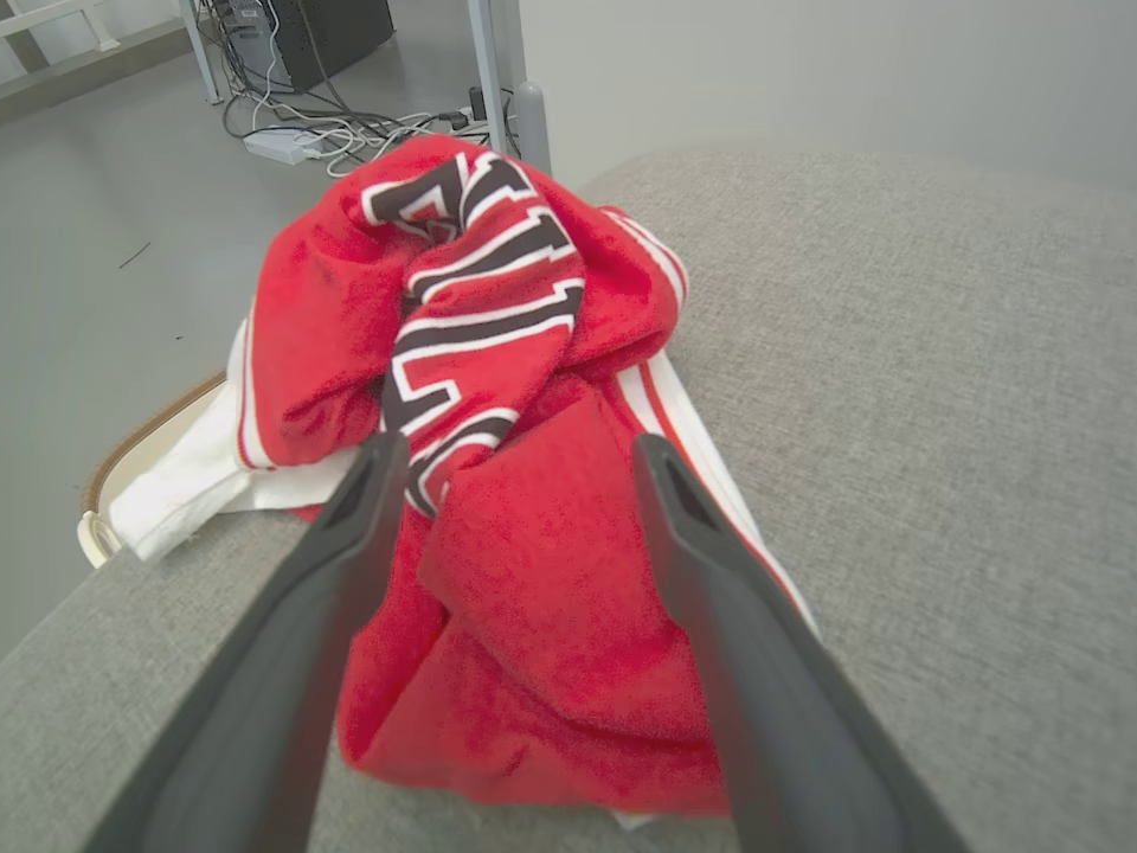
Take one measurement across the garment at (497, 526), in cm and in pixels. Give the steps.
Real size ≈ 13.6 cm
Opposite edges: (353, 765), (667, 248)
Size in pixels = √((667 - 353)² + (765 - 248)²) = 605 px
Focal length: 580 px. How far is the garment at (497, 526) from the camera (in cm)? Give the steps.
Distance = focal length × real size / size in pixels = 580 × 13.6 / 605 = 13.0 cm
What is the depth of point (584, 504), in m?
0.104
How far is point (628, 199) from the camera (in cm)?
28.3
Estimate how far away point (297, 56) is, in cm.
135.8
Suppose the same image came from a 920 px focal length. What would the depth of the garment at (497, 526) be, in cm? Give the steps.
Distance = focal length × real size / size in pixels = 920 × 13.6 / 605 = 20.7 cm
